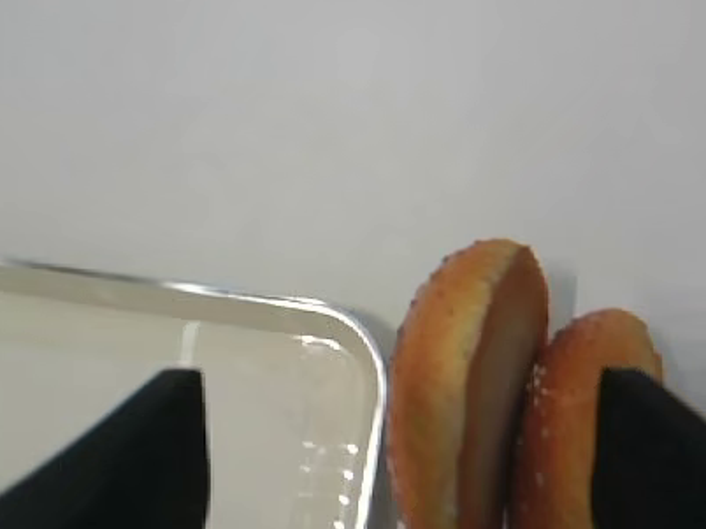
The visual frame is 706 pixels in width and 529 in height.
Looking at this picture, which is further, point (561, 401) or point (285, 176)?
point (285, 176)

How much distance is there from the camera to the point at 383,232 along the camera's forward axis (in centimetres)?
33.1

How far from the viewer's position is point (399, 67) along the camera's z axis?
1.132 feet

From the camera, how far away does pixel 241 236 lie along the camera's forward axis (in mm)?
340

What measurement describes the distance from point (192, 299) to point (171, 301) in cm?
1.1

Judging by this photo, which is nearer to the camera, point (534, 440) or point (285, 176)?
point (534, 440)

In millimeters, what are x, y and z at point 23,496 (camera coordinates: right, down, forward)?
(-32, 22, 86)

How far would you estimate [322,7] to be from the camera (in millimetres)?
356

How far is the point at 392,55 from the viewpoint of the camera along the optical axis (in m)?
0.347

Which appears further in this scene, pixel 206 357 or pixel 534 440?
pixel 206 357

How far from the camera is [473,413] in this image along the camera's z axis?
0.207 m

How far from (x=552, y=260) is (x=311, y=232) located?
0.093m

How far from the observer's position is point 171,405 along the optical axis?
0.106 metres

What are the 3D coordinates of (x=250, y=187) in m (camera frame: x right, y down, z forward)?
(-0.041, -0.031, 0.344)

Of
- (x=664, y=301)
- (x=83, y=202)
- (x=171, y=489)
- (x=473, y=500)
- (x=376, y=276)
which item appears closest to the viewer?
(x=171, y=489)

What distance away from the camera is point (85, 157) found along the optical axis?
35.9 centimetres

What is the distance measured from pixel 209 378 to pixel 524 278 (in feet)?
0.456

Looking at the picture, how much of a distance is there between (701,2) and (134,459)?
12.17 inches

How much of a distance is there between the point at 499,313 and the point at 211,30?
205 mm

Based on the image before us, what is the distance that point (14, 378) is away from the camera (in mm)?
341

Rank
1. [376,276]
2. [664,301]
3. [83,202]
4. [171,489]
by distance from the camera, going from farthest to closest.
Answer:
[83,202] → [376,276] → [664,301] → [171,489]

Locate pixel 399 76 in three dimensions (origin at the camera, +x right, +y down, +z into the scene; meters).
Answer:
(0.019, -0.076, 0.344)

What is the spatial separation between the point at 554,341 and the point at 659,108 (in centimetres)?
12.6
